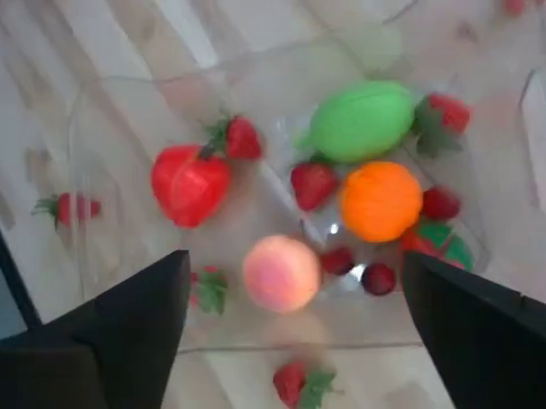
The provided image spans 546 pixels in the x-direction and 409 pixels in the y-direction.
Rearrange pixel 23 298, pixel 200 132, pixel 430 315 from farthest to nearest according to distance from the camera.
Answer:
1. pixel 23 298
2. pixel 200 132
3. pixel 430 315

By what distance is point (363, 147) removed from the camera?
0.759ft

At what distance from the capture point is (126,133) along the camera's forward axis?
1.119 feet

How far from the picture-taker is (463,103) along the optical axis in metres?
0.26

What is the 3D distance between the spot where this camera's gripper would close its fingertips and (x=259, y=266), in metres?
0.14

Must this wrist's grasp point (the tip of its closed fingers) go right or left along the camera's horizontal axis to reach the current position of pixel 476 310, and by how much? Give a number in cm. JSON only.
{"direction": "right", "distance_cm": 3.1}

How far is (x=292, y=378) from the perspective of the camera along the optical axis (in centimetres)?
26.9

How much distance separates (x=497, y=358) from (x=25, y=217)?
421mm

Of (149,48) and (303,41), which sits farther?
(149,48)

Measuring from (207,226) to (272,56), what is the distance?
0.15 metres

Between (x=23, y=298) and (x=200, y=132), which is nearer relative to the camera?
(x=200, y=132)

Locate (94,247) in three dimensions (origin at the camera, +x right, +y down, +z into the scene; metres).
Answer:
(-0.166, 0.040, 0.343)

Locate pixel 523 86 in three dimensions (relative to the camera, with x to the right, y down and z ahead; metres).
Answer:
(0.169, -0.079, 0.247)

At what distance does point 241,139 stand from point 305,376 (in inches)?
7.17

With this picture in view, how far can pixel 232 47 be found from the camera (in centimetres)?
31.4

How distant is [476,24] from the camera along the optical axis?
259mm

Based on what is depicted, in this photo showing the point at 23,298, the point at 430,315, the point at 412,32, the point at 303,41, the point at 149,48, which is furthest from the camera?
the point at 23,298

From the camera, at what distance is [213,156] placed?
0.913 feet

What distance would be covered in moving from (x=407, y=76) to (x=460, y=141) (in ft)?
0.20

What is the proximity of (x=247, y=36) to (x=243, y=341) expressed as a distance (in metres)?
0.25

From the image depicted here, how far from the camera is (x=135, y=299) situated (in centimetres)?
7.3

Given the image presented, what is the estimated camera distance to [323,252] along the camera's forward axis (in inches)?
10.96

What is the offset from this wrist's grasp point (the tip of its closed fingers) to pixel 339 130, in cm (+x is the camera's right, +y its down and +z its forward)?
(3.2, -6.6, 12.7)

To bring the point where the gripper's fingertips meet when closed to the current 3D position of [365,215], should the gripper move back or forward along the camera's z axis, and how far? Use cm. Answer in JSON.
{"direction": "forward", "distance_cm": 12.4}

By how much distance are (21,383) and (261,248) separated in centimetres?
21.2

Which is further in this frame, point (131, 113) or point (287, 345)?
point (131, 113)

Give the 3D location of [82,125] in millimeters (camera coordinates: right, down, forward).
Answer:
(-185, -77, 357)
